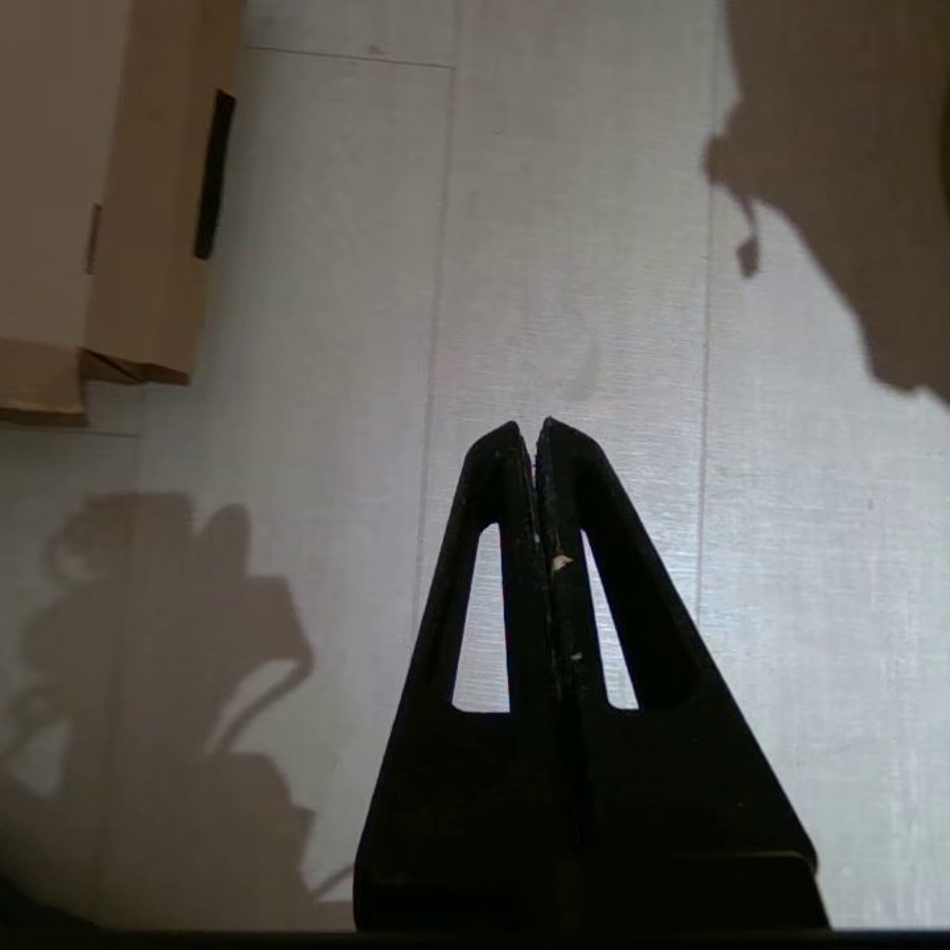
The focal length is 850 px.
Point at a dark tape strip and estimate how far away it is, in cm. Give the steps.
Pixel: (214, 173)
Opposite edges: (200, 259), (226, 91)
Size in the image = √((226 − 200)² + (259 − 91)²) = 170 px
True size ≈ 11.7 cm
Depth = focal length × true size / size in the image = 850 × 11.7 / 170 = 58.5 cm
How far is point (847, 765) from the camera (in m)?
0.632
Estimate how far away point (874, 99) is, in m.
0.681
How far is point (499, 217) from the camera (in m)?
0.651
